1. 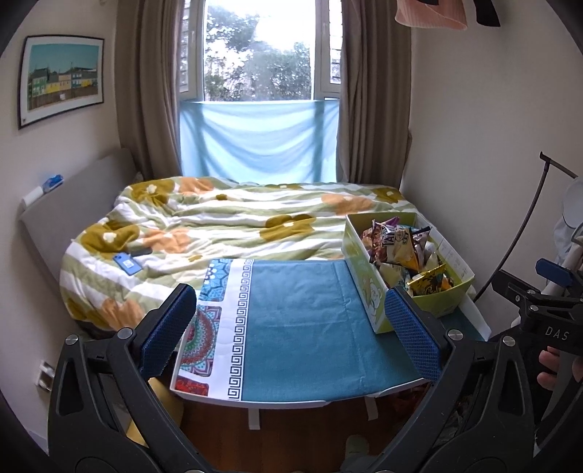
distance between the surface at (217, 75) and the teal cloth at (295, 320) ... 1.7 meters
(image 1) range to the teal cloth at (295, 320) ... 0.5 meters
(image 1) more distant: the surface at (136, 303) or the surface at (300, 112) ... the surface at (300, 112)
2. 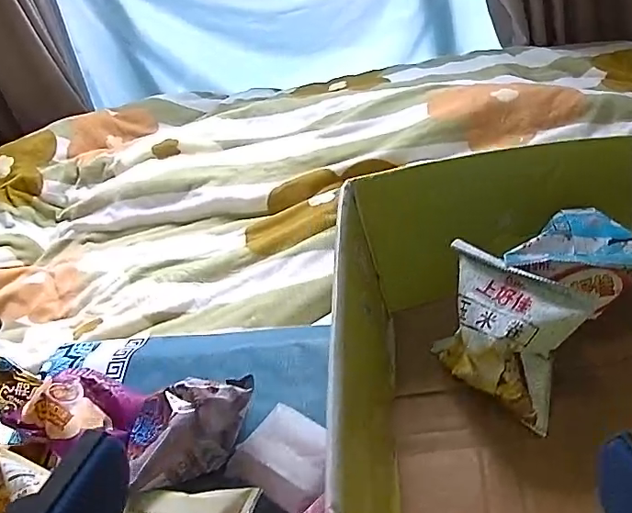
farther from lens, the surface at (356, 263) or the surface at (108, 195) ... the surface at (108, 195)
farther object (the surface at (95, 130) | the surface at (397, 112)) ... the surface at (95, 130)
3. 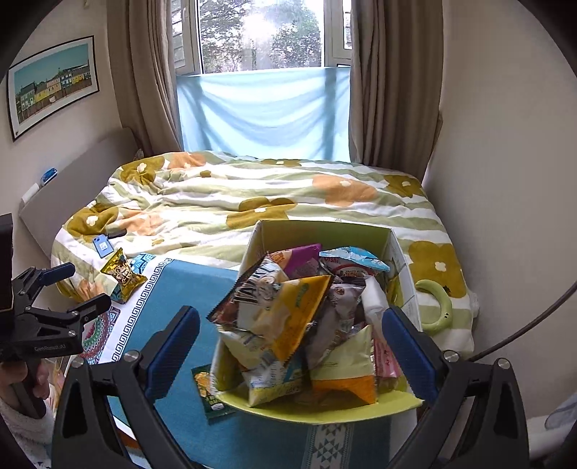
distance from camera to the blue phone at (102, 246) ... 0.8 meters
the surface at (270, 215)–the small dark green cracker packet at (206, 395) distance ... 0.7 meters
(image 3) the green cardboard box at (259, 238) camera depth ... 0.4 meters
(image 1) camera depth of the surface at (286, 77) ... 1.4 meters
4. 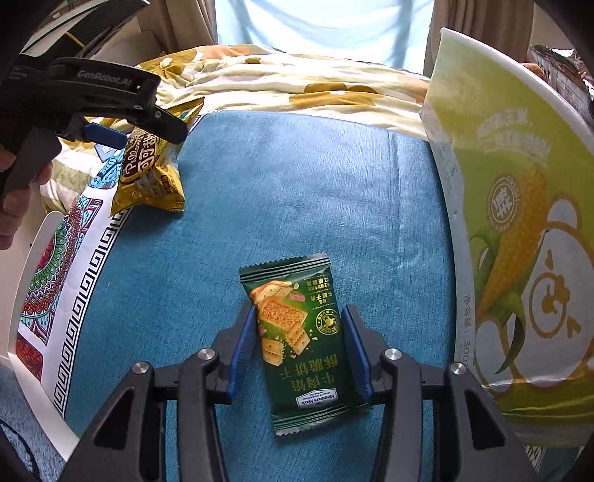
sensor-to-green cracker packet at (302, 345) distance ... 0.1 meters
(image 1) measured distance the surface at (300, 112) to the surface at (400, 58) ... 0.9 meters
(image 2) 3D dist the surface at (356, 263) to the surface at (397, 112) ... 0.8 meters
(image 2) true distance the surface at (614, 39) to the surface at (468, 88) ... 0.6 meters
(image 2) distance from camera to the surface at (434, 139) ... 1.0 meters
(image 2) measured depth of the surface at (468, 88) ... 1.0 meters
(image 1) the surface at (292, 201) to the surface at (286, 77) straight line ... 1.0 meters
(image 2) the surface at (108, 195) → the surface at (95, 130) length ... 0.3 meters
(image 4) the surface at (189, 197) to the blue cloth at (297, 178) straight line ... 0.1 meters
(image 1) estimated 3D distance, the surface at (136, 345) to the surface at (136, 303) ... 0.9 meters
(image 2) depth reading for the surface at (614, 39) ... 1.3 meters
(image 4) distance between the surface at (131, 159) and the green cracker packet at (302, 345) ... 0.2 meters
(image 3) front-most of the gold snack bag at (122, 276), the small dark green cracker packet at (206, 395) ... the small dark green cracker packet
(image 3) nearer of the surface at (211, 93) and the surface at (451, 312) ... the surface at (451, 312)
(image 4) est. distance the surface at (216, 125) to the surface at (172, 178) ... 0.1 meters
